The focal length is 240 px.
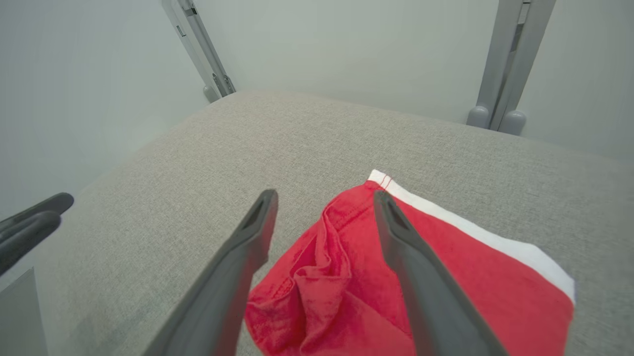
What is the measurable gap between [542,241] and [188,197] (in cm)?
35.9

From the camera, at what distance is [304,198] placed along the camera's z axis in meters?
0.263

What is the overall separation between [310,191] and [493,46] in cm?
46.3

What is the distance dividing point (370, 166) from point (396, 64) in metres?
0.421

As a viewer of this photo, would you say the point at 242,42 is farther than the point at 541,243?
Yes

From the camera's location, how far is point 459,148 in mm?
276

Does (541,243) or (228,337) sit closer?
(228,337)

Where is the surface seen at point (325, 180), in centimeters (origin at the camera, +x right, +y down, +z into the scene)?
(0.9, 0.3, 27.5)

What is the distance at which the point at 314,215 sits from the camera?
0.243 meters

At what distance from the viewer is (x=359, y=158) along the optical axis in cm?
28.9

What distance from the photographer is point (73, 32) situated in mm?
633

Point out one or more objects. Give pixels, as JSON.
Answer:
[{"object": "garment", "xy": [347, 277]}]

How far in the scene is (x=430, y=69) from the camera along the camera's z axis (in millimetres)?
546

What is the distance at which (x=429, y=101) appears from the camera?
0.598 metres

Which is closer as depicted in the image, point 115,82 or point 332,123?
point 332,123

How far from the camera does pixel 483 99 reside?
52.3 cm

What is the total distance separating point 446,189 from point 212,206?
25.3 cm

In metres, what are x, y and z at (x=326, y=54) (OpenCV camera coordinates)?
(0.026, -0.347, 0.683)
